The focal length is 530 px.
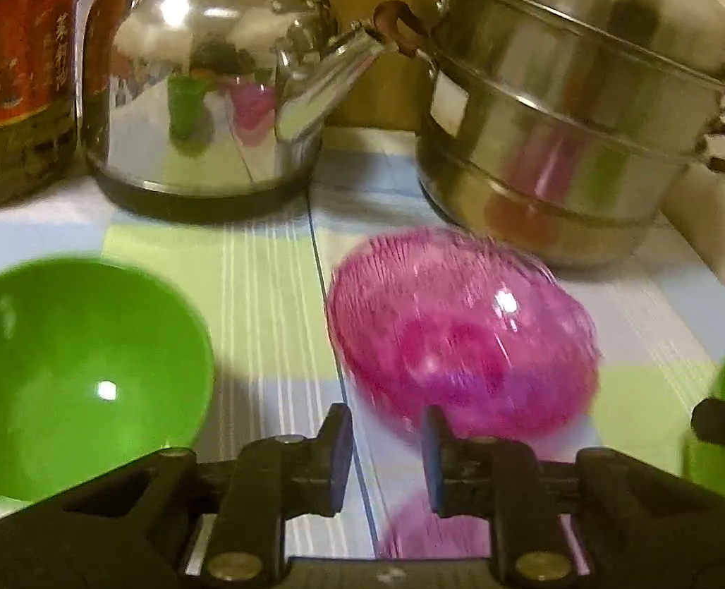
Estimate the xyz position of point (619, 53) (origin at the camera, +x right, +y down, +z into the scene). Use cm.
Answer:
(18.2, -17.3, 31.6)

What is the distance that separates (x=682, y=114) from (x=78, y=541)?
44.8cm

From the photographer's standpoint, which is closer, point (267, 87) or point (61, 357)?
point (61, 357)

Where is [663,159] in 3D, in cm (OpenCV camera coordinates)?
(24.7, -11.2, 37.1)

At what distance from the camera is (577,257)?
432 mm

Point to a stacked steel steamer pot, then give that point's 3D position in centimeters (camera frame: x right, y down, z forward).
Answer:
(573,110), at (15.6, -13.7, 35.2)

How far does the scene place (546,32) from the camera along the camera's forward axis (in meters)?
0.329

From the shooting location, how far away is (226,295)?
0.375 m

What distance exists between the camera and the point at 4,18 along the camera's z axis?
283 millimetres

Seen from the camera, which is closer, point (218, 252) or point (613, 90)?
point (613, 90)

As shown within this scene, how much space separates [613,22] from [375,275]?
25.5 centimetres

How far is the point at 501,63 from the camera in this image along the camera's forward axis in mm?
362

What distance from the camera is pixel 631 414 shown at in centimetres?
35.3

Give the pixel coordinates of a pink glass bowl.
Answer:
(460, 336)

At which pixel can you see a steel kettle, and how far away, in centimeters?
(206, 75), 35.0 centimeters

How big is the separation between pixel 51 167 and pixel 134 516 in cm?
44.2

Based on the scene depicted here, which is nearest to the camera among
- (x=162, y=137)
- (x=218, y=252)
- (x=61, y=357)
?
(x=61, y=357)

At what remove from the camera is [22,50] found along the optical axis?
0.313m

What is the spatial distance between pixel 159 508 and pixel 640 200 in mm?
440

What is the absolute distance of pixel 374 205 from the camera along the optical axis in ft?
1.599
